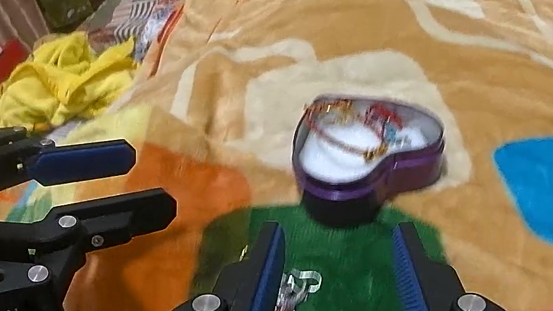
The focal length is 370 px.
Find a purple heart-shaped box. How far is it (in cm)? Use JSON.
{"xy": [369, 148], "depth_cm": 24.4}
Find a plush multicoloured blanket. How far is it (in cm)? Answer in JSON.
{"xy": [465, 34], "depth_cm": 35.6}
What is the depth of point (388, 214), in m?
0.219
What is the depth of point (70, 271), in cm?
9.4
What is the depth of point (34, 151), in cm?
13.6
